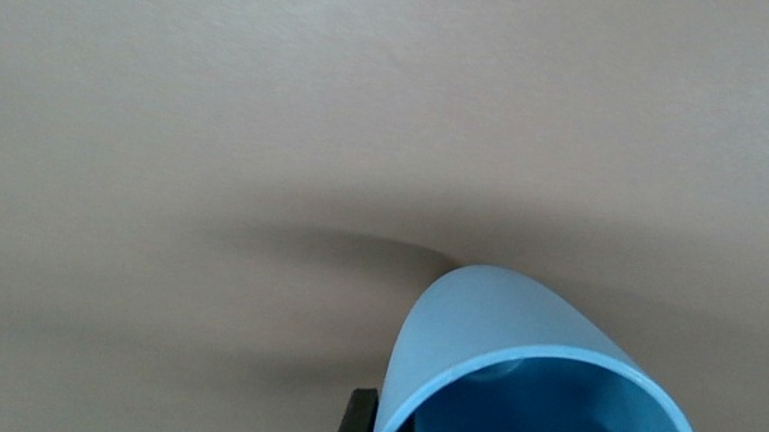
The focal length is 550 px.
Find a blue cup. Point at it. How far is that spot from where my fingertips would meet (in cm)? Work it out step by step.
Where the fingertips would meet: pixel (380, 422), depth ≈ 16.4 cm
Blue cup: pixel (504, 375), depth ≈ 23.6 cm
Forward = object depth - fingertip depth = 23.6 - 16.4 = 7.2 cm
Right of the fingertips ≈ 5.0 cm
Down from the fingertips ≈ 0.7 cm
Total distance = √(forward² + right² + down²) = √(7.2² + 5.0² + 0.7²) = 8.8 cm
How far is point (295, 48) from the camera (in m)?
0.22
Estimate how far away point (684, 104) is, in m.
0.23
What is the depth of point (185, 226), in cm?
23.1
